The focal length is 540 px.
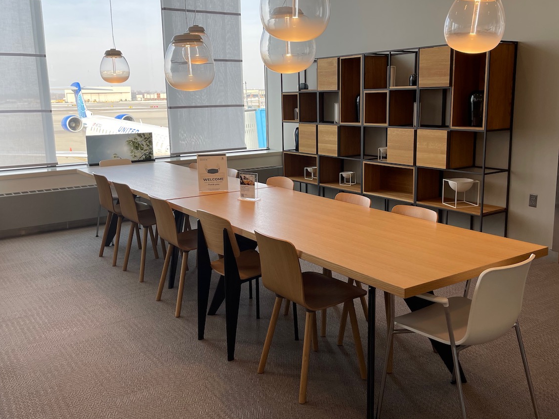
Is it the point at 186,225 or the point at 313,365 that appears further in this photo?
the point at 186,225

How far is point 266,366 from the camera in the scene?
298cm

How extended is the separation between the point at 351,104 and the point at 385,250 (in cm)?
403

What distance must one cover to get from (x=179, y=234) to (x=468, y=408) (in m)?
2.19

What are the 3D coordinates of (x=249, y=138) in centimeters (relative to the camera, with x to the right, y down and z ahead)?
(-43, -104, 793)

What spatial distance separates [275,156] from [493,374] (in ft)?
17.6

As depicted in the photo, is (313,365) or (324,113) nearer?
(313,365)

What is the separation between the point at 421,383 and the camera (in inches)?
109

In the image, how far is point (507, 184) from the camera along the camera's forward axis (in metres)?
5.01

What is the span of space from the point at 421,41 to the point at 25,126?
4430 millimetres

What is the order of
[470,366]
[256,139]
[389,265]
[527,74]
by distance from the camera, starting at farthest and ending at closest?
1. [256,139]
2. [527,74]
3. [470,366]
4. [389,265]

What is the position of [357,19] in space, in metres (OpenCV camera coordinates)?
(0.91, -2.24, 6.37)

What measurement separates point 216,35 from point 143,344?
5065 millimetres

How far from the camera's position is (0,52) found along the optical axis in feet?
19.4

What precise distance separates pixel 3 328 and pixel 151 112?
4030 millimetres

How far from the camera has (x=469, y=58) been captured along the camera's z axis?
16.3 feet

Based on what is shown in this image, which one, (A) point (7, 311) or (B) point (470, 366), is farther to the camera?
(A) point (7, 311)

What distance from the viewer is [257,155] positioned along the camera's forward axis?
25.0 ft

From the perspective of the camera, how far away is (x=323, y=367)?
296 cm

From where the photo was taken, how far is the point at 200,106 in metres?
7.28

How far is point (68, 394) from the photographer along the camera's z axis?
2.76 meters

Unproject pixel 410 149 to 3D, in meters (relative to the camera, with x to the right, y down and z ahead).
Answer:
(1.30, -0.60, 5.38)

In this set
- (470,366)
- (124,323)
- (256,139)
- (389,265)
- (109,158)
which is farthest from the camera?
(256,139)
